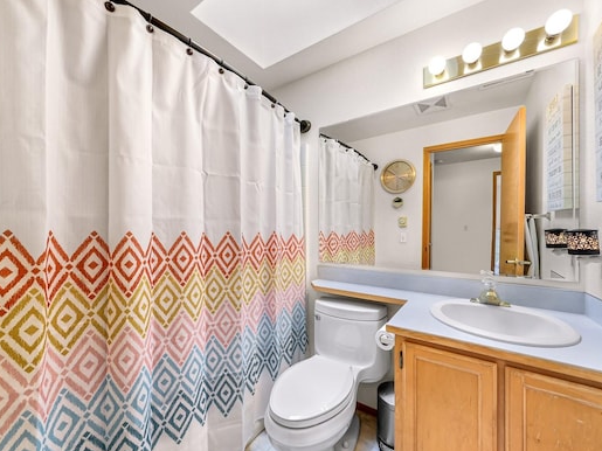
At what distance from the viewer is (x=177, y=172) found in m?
1.06

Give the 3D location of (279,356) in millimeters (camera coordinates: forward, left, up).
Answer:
(1516, 116, -801)

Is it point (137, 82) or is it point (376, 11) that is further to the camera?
point (376, 11)

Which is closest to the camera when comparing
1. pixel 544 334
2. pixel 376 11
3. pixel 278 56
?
pixel 544 334

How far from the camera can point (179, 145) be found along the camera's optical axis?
3.51 ft

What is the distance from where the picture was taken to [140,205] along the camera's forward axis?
2.99ft

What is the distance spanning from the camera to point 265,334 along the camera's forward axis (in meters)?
1.45

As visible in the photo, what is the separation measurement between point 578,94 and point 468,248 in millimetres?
783

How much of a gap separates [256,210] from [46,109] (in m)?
0.80

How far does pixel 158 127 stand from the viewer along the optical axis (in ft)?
3.35

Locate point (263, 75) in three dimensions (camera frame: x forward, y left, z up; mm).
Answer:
(1832, 251, 1072)

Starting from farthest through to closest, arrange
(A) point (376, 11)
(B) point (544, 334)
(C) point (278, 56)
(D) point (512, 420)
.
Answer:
(C) point (278, 56) > (A) point (376, 11) > (B) point (544, 334) > (D) point (512, 420)

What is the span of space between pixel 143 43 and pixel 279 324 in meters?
1.45

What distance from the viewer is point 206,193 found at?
47.0 inches

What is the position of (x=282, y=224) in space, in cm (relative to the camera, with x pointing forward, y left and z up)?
(158, 10, 0)

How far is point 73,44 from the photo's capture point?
0.85m

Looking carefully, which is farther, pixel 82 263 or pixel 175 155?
pixel 175 155

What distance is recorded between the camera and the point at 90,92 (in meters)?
0.89

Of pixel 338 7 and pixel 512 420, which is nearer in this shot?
pixel 512 420

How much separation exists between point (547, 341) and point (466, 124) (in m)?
1.07

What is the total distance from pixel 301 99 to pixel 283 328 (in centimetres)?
163

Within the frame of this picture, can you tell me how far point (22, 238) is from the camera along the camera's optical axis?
2.43 feet

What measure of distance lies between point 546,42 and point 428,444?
1760mm
